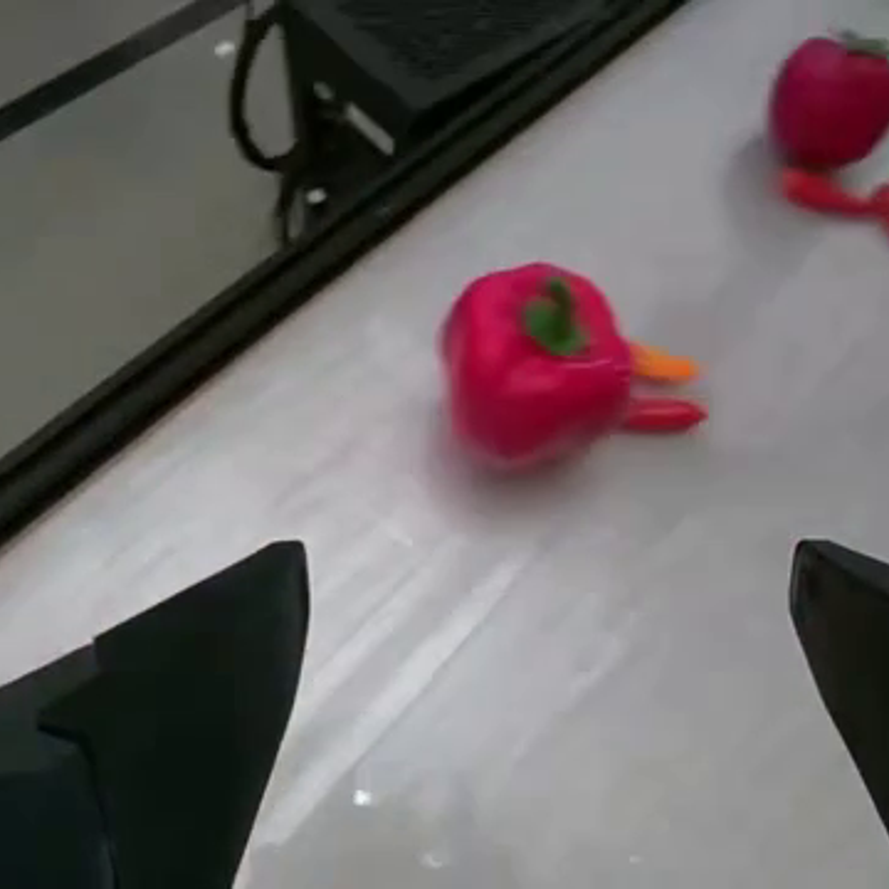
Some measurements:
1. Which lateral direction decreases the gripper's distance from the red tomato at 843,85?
right
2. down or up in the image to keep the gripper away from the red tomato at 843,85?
down
